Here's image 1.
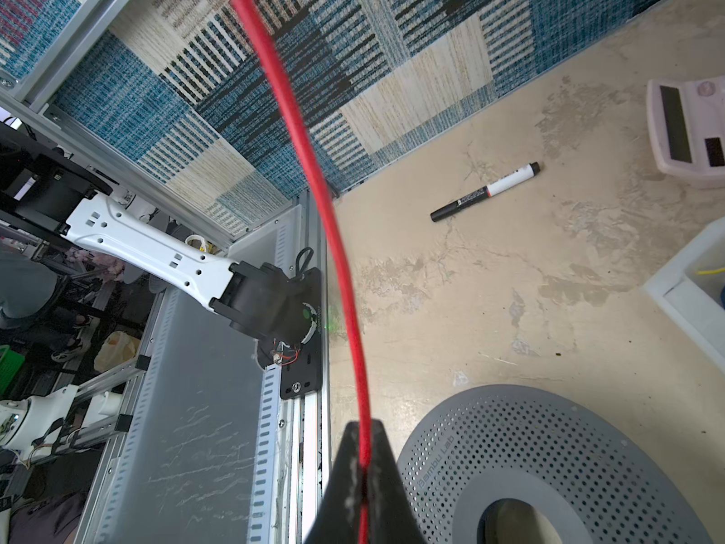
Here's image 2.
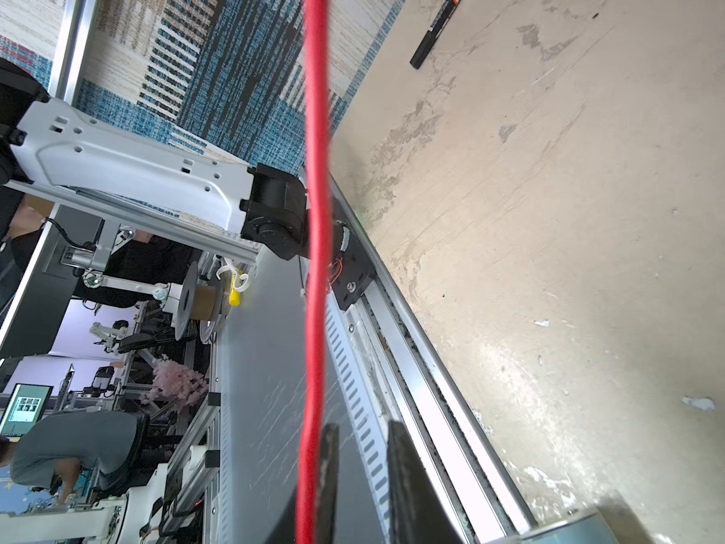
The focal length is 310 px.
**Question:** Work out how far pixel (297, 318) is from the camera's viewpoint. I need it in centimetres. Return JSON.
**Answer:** {"estimate_cm": 50.5}

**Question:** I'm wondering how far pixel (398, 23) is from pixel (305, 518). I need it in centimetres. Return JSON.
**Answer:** {"estimate_cm": 62.8}

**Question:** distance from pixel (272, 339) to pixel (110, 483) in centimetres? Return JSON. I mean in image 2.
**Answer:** {"estimate_cm": 253.9}

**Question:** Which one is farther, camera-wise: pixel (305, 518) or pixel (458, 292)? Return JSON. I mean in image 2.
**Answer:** {"estimate": "pixel (458, 292)"}

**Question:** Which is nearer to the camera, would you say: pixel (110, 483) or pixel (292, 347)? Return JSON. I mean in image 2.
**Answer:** {"estimate": "pixel (292, 347)"}

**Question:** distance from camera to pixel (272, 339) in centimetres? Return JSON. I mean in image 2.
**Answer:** {"estimate_cm": 55.6}

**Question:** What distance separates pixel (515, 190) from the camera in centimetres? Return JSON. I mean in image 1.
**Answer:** {"estimate_cm": 39.9}

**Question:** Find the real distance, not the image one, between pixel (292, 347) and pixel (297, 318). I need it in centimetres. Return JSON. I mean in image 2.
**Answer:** {"estimate_cm": 4.5}

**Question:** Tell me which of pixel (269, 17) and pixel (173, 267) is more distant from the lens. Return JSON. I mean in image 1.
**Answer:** {"estimate": "pixel (269, 17)"}

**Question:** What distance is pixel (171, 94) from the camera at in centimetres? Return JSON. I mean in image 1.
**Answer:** {"estimate_cm": 51.2}

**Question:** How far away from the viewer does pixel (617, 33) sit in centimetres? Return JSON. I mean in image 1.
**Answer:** {"estimate_cm": 42.2}

